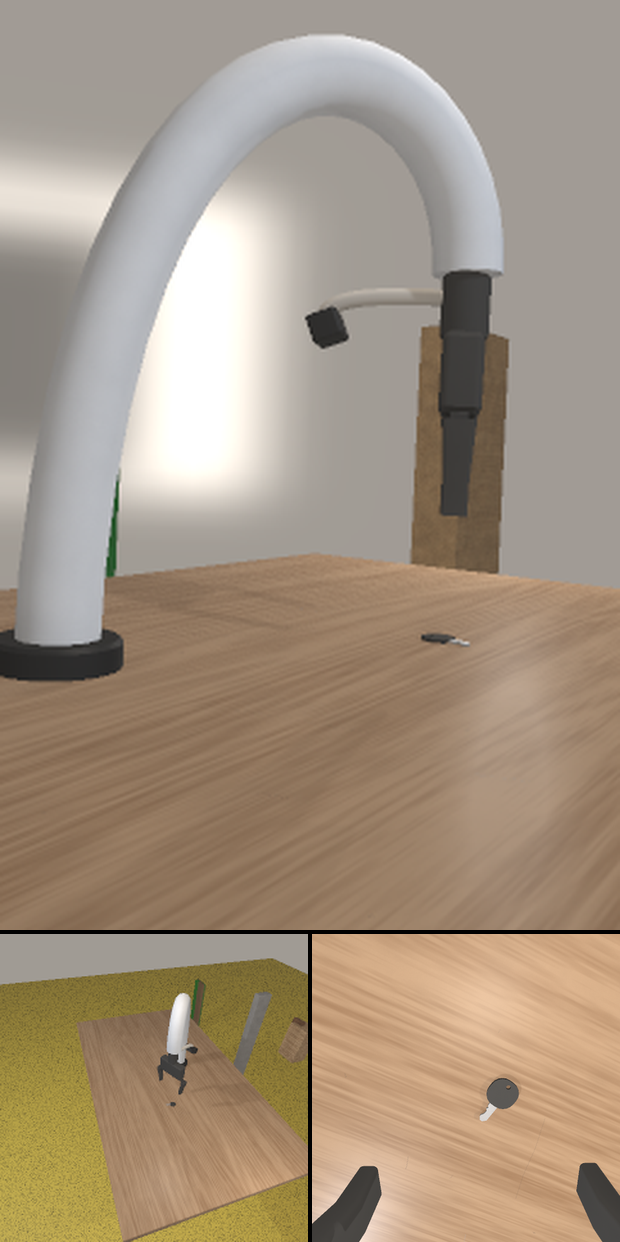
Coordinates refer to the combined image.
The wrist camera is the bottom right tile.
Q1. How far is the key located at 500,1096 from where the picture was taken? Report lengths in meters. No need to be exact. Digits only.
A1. 0.26

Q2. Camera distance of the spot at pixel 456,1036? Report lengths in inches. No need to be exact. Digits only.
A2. 10

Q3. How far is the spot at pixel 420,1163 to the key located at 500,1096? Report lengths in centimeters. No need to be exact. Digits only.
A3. 10

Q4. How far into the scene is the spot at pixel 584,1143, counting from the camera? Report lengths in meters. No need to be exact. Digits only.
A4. 0.28

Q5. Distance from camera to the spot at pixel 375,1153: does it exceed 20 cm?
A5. Yes

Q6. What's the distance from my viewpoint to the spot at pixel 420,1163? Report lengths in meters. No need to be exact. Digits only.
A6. 0.29

